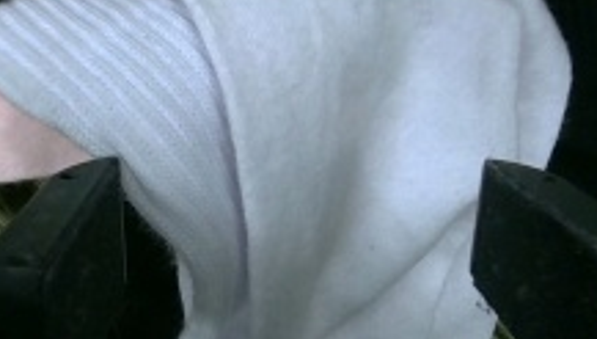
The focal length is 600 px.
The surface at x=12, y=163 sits 14.2 centimeters from the camera.
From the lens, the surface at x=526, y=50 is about 15.2 centimeters away.
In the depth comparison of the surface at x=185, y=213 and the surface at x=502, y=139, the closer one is the surface at x=185, y=213.
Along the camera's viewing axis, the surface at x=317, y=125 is 11.8 centimeters out.
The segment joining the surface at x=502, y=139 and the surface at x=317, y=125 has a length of 4.3 centimeters.
